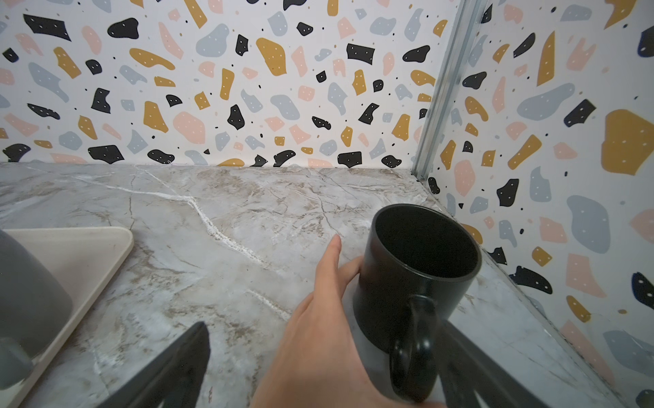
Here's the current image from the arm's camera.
Operator: Would you say the black mug is left or right of the gripper?
Robot: Right
Operator: how far till the fingertips are even with the black mug
I need it in centimeters.
Robot: About 4.5 cm
